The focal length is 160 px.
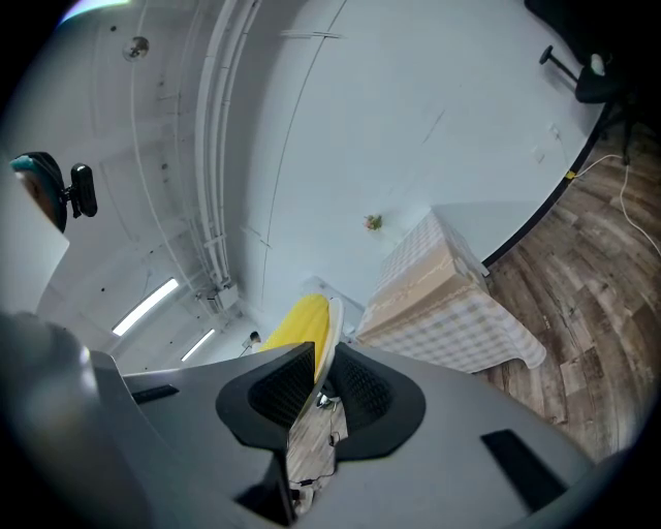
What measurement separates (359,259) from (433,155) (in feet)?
3.576

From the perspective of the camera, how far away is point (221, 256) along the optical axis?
7.484 ft

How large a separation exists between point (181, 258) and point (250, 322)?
3.559m

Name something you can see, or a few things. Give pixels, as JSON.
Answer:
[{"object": "corn", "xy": [301, 320]}]

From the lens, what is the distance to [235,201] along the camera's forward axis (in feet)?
6.477

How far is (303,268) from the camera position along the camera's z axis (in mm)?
2075

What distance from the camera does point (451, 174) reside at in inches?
31.12

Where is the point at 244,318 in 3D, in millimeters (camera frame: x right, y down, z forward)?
(-2962, 1996, 5044)

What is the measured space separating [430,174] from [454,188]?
7.81 inches

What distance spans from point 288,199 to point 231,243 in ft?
6.189

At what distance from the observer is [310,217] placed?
154.2 cm

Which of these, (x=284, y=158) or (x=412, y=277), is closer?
(x=412, y=277)

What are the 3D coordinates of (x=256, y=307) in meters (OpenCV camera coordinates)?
(-1.968, 1.241, 4.071)

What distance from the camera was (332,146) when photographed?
1047 millimetres

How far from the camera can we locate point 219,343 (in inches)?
171.99

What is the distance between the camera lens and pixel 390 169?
977 millimetres

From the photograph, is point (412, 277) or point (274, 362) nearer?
point (274, 362)

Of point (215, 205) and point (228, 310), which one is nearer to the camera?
point (215, 205)
